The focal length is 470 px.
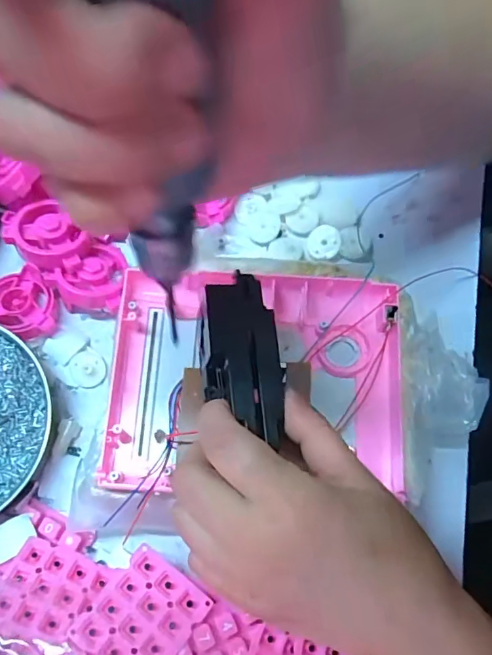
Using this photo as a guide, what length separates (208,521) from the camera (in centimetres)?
18.9

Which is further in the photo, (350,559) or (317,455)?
(317,455)

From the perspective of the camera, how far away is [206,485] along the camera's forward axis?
0.626 ft

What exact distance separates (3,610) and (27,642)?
23 mm

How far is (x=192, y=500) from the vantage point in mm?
194

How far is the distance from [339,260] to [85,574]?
0.863 feet

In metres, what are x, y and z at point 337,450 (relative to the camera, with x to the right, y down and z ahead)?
(0.042, 0.057, 0.209)

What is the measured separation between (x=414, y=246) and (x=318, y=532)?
0.246m

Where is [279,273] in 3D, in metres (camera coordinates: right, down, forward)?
(0.019, -0.028, 0.292)

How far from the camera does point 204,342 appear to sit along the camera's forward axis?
0.829 ft

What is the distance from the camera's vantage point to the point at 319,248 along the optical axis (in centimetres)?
34.6

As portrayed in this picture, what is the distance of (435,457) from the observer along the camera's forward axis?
0.962ft

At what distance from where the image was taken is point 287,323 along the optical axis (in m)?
0.291

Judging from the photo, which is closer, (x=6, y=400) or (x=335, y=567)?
(x=335, y=567)

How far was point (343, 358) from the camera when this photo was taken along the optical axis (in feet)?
0.939

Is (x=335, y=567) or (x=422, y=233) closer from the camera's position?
(x=335, y=567)

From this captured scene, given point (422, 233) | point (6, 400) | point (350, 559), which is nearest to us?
point (350, 559)

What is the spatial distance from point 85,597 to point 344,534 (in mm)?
151

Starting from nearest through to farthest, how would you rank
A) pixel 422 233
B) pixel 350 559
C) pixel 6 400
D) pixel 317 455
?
pixel 350 559, pixel 317 455, pixel 6 400, pixel 422 233

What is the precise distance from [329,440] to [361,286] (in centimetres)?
11.3

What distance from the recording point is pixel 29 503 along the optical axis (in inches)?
10.07

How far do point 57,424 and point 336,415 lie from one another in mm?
175

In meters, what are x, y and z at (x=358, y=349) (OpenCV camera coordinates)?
(0.067, 0.016, 0.287)
